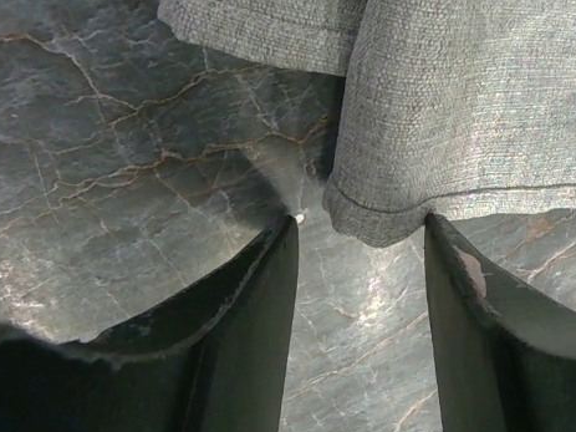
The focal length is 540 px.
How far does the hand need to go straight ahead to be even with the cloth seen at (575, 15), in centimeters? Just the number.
4.8
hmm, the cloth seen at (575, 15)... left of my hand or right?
right
